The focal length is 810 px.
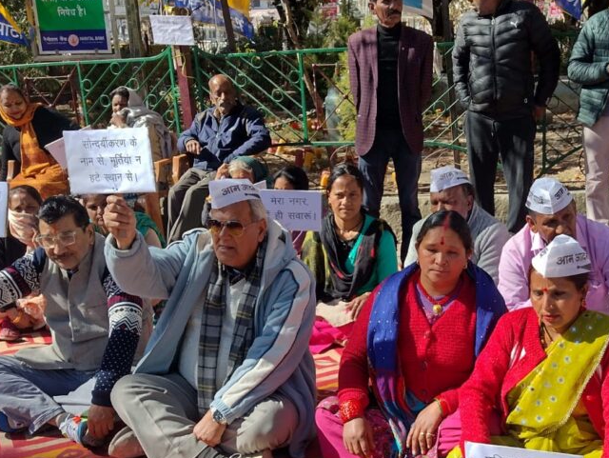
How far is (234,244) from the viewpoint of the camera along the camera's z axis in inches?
134

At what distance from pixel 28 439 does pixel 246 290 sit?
56.0 inches

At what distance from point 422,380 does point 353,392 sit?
29 cm

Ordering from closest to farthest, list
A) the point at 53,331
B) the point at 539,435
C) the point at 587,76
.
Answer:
the point at 539,435, the point at 53,331, the point at 587,76

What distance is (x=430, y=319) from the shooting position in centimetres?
331

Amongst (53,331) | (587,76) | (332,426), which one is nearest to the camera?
(332,426)

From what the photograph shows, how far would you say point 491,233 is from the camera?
426 cm

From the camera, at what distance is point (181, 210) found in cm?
630

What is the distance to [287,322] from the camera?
135 inches

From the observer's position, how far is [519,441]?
9.42 feet

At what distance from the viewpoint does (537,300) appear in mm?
2769

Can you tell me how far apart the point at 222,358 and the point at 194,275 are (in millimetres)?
378

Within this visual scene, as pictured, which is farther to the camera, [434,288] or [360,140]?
[360,140]

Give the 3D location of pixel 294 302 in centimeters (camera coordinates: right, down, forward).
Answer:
(-4, 31, 344)

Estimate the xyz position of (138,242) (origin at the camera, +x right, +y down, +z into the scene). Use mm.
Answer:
(-677, 59, 3443)

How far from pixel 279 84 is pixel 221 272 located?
4.74m

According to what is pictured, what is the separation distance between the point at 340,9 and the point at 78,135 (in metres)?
17.2

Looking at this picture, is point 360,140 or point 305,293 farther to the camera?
point 360,140

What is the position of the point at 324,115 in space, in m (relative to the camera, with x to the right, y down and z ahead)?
(0.21, -1.13, 8.30)

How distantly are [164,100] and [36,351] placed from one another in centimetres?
461

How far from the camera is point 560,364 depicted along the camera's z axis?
2.75 meters

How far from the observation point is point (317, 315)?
5027 millimetres

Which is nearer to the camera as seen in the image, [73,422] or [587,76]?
[73,422]
